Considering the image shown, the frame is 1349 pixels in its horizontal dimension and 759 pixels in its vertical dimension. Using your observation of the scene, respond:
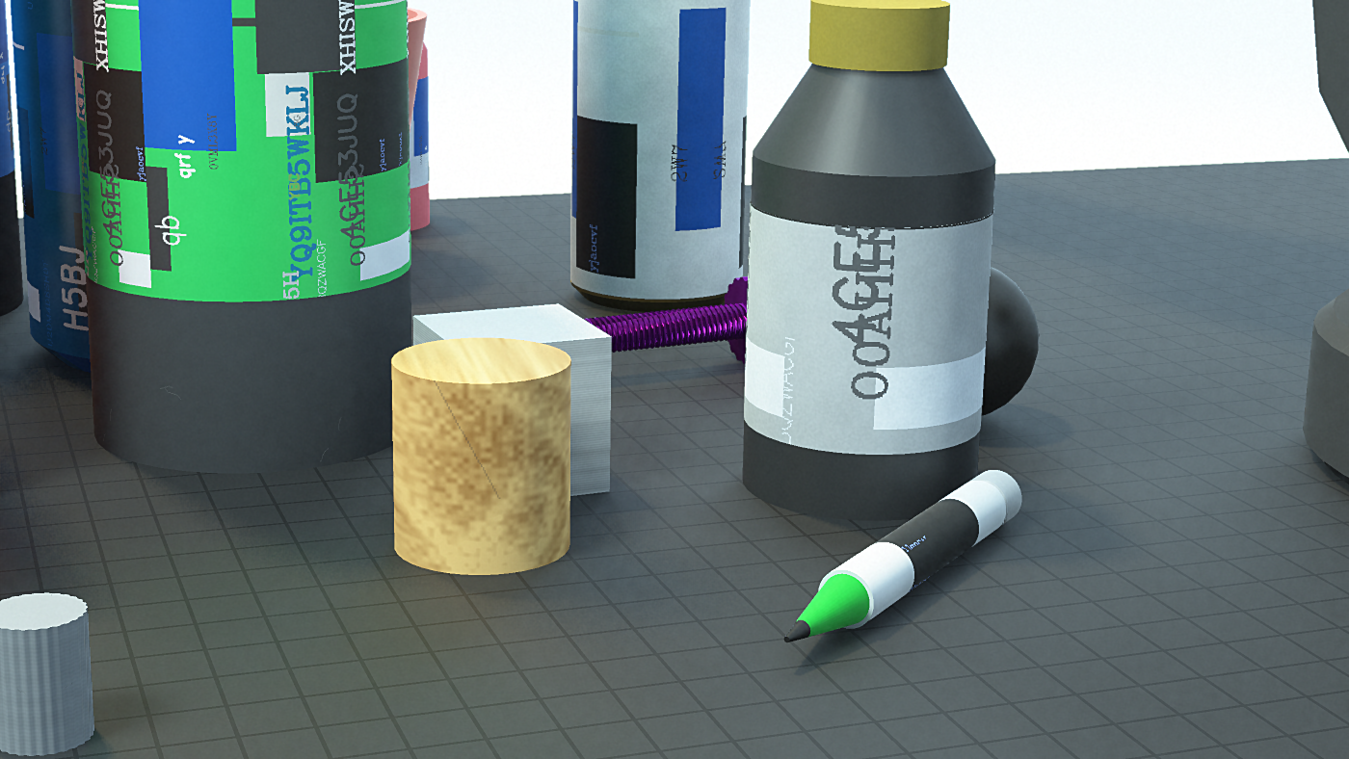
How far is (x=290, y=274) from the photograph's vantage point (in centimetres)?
48.1

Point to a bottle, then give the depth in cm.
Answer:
(868, 273), 45.2 cm

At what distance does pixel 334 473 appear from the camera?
49.2cm

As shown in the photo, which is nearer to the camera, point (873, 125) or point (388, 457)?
point (873, 125)

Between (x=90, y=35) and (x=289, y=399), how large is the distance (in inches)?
3.60

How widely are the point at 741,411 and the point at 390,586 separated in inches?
5.74

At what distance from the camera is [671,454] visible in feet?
1.676

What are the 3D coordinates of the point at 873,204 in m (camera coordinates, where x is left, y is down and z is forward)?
(-0.041, -0.036, 0.449)

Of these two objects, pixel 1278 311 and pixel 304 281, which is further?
pixel 1278 311

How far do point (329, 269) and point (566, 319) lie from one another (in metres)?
0.054

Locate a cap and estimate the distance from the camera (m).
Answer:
(44, 674), 0.345 m

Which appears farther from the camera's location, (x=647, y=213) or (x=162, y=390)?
(x=647, y=213)

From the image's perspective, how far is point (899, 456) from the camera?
46.4 centimetres

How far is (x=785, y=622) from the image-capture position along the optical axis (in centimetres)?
40.9

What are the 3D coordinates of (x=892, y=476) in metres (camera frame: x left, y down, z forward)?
(-0.047, 0.021, 0.465)

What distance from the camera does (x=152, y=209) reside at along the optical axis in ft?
1.563

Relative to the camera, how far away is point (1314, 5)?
1.613 ft

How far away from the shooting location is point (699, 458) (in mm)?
508

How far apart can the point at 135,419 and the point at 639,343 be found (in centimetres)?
13.9
